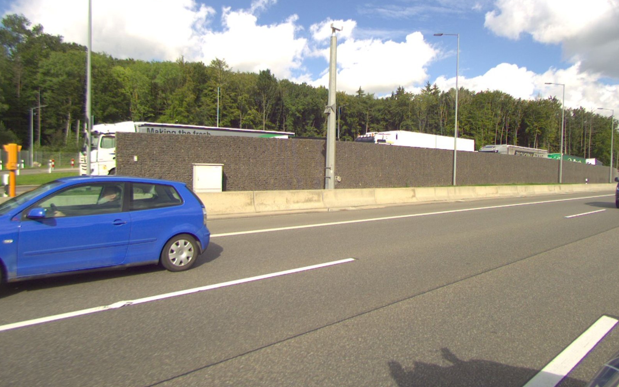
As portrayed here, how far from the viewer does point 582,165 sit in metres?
53.3

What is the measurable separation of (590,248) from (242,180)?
14.4 meters

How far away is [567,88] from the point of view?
154 ft

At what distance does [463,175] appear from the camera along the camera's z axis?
105 ft

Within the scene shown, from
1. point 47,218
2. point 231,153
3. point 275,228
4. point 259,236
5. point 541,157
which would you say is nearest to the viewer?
point 47,218

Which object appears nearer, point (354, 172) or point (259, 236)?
point (259, 236)

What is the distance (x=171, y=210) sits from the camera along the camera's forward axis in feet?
19.2

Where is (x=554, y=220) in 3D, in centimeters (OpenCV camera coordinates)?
(842, 87, 1331)

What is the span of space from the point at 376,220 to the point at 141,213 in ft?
28.1

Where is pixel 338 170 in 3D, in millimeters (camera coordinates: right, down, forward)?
(1748, -1291, 22625)

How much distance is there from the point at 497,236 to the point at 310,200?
8121mm

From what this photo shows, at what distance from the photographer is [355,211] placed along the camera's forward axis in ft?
51.8

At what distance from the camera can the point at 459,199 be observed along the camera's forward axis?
2381 centimetres

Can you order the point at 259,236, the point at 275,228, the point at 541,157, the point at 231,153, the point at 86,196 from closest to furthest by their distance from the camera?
the point at 86,196
the point at 259,236
the point at 275,228
the point at 231,153
the point at 541,157

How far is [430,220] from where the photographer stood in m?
12.9

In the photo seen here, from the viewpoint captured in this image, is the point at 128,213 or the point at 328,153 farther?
the point at 328,153

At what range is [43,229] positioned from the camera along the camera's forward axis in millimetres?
4779

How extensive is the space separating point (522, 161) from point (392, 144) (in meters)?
21.9

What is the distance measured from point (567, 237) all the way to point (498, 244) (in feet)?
8.09

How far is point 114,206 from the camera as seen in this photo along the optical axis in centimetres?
656

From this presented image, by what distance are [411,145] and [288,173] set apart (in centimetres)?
1095

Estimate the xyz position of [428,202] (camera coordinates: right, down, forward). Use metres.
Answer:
(6.38, 0.44, 20.66)

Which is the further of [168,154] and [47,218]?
[168,154]
